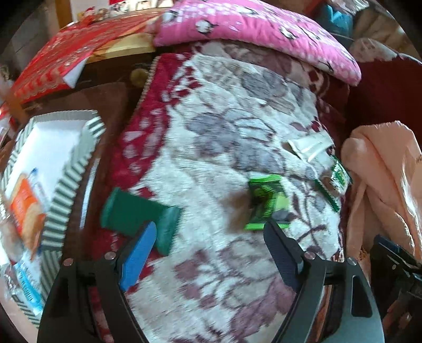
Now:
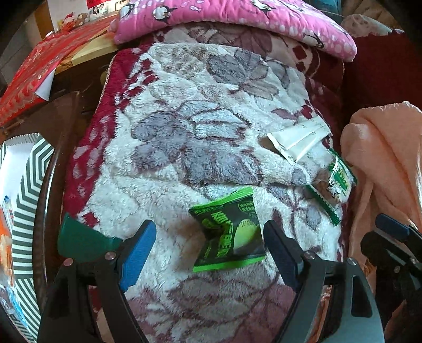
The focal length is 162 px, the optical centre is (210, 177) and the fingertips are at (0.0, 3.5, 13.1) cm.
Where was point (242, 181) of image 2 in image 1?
[273, 170]
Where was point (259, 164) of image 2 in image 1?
[284, 160]
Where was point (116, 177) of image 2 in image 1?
[176, 158]
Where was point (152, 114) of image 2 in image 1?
[203, 114]
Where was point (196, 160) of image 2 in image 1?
[243, 152]
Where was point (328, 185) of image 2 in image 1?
[330, 180]
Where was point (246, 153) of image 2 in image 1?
[275, 152]
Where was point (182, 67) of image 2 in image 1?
[220, 79]
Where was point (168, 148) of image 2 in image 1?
[222, 141]
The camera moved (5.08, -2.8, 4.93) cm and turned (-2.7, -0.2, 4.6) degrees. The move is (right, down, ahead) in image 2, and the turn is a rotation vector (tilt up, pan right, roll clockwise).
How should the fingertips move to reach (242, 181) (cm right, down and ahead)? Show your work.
Same point in image 1: (273, 170)
Lens distortion: too large to triangulate
Depth by eye ≈ 14.7 cm
Right of the camera = (x − centre x) × depth / focal length = (242 − 210) × 14.7 / 162 = 2.9 cm
Down from the camera = (y − centre y) × depth / focal length = (181 − 177) × 14.7 / 162 = 0.4 cm
From the fingertips = (right, down, depth) − fingertips = (2.9, 0.4, 14.7) − (0.0, 3.5, 13.1) = (2.9, -3.1, 1.6) cm
Would the fingertips close on that exact spot? no
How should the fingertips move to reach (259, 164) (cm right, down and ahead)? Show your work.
Same point in image 1: (284, 160)
Lens distortion: too large to triangulate
Depth by eye ≈ 15.1 cm
Right of the camera ≈ 4.8 cm
Down from the camera ≈ -1.3 cm
From the fingertips = (right, down, depth) − fingertips = (4.8, -1.3, 15.1) − (0.0, 3.5, 13.1) = (4.8, -4.8, 2.0) cm
Would the fingertips close on that exact spot? no
